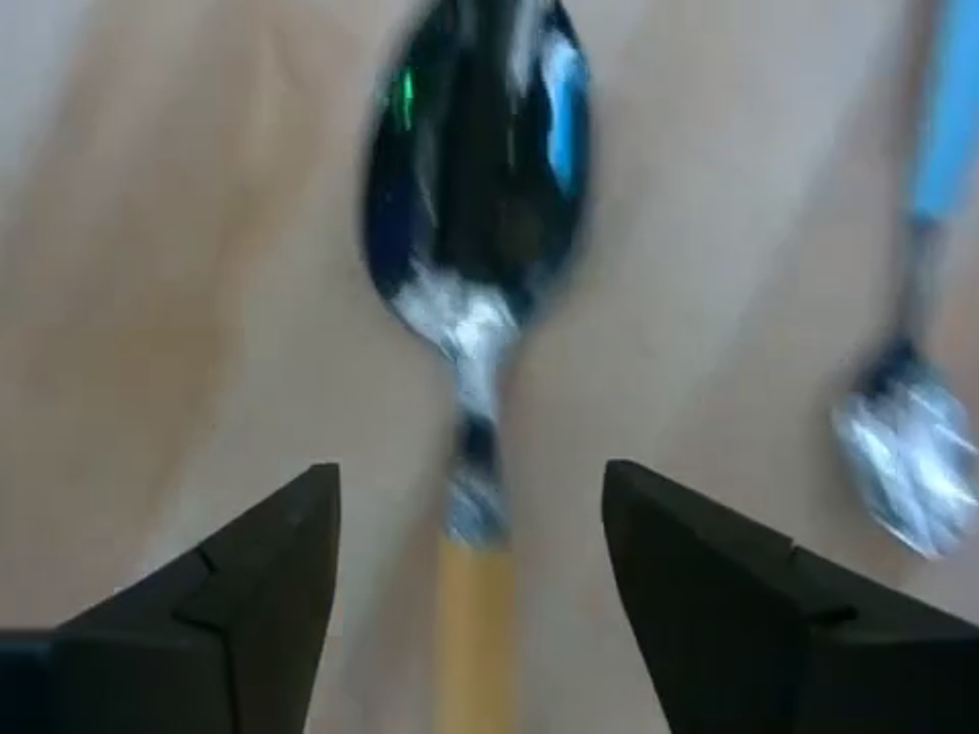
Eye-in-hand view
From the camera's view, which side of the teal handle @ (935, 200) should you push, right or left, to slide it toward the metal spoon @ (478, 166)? right
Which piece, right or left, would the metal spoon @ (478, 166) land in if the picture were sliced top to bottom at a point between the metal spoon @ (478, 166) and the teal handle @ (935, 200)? left
